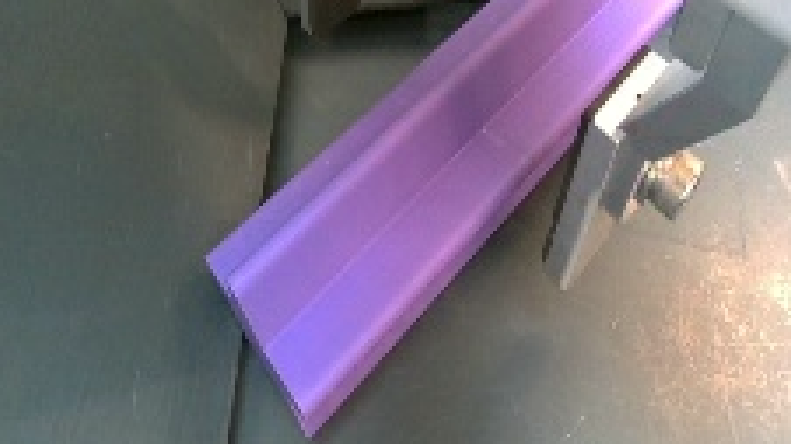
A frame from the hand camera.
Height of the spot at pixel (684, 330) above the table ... 0.0 centimetres.
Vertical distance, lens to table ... 13.4 centimetres.
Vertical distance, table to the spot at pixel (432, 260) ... 2.7 centimetres.
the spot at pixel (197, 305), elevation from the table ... 1.8 centimetres.
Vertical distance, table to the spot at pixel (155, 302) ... 2.6 centimetres.
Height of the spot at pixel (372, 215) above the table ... 3.1 centimetres.
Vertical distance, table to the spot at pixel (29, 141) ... 5.2 centimetres.
